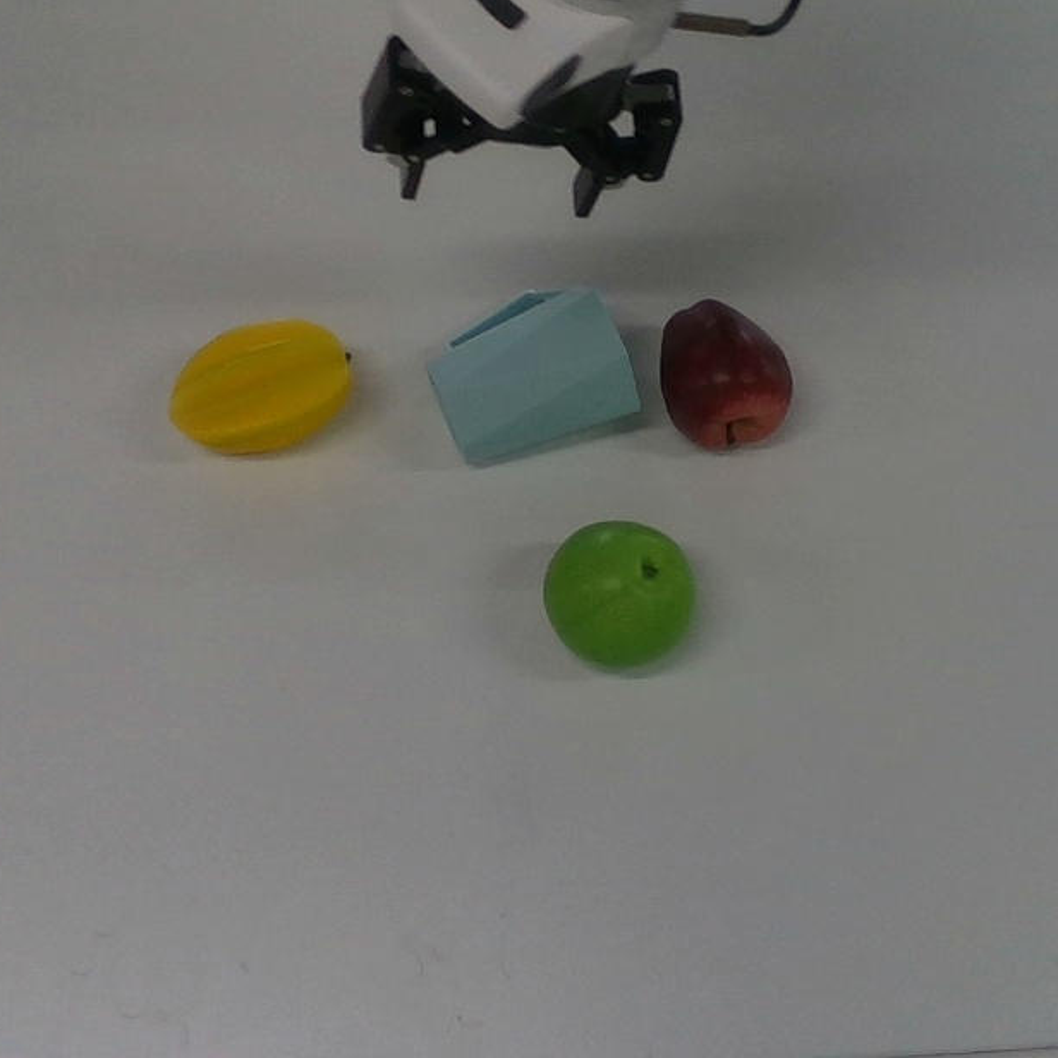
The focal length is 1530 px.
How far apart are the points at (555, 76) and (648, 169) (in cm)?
15.9
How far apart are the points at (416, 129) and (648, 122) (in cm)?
11.3
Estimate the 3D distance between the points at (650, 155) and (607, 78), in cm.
9.8
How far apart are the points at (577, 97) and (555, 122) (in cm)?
2.0
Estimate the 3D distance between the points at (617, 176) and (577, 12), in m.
0.177
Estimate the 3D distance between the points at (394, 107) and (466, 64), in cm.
12.6
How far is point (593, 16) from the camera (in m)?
0.600
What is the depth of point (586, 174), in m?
0.793
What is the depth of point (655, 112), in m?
0.725
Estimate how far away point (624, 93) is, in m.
0.726
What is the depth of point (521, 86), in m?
0.596
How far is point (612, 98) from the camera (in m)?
0.687
